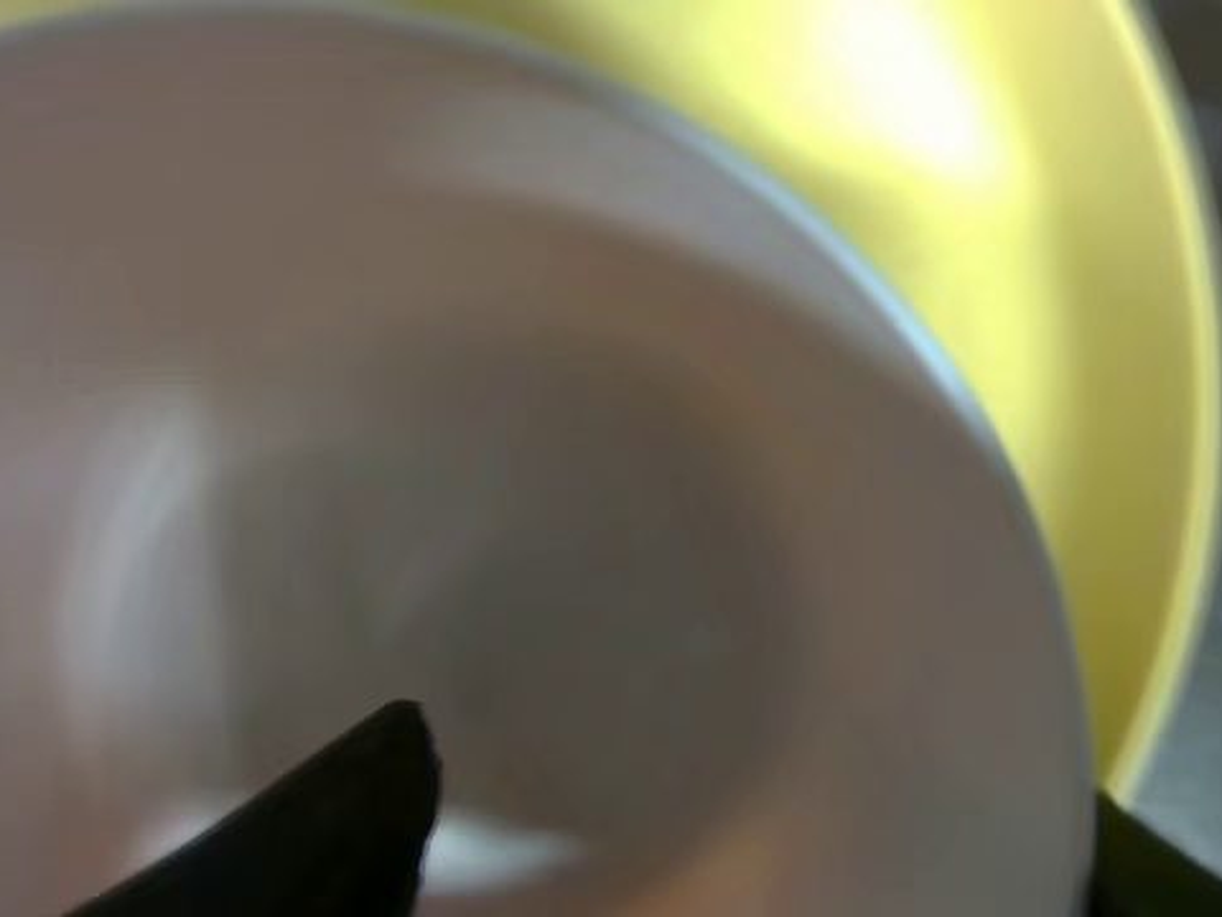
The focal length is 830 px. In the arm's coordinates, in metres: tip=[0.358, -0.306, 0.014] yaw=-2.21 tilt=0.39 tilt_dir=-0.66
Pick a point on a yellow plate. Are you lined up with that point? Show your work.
Yellow plate: at (961, 118)
Spot straight below the gripper: (668, 707)
Error right in the image ≈ 0.036 m
Error up in the image ≈ 0.076 m
Image right, in the arm's axes = (cos(yaw), sin(yaw)) = (cos(-2.21), sin(-2.21)) = (-0.597, -0.803)
Image up, in the arm's axes = (-sin(yaw), cos(yaw)) = (0.803, -0.597)
Move = error right × image right + error up × image up = 0.036 × (-0.597, -0.803) + 0.076 × (0.803, -0.597) = (0.040, -0.074) m
Goal = tip + move = (0.358, -0.306) + (0.040, -0.074) = (0.398, -0.380) m
Distance to move = √(0.040² + (-0.074)²) = 0.084 m
Lined up (within 0.02 m)? 0.084 ≥ 0.02, so no
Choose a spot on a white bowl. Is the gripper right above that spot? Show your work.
White bowl: at (395, 393)
Spot straight below the gripper: (668, 707)
Error right in the image ≈ -0.036 m
Error up in the image ≈ 0.042 m
Image right, in the arm's axes = (cos(yaw), sin(yaw)) = (cos(-2.21), sin(-2.21)) = (-0.597, -0.803)
Image up, in the arm's axes = (-sin(yaw), cos(yaw)) = (0.803, -0.597)
Move = error right × image right + error up × image up = -0.036 × (-0.597, -0.803) + 0.042 × (0.803, -0.597) = (0.055, 0.004) m
Goal = tip + move = (0.358, -0.306) + (0.055, 0.004) = (0.413, -0.302) m
Distance to move = √(0.055² + 0.004²) = 0.055 m
Lined up (within 0.02 m)? 0.055 ≥ 0.02, so no
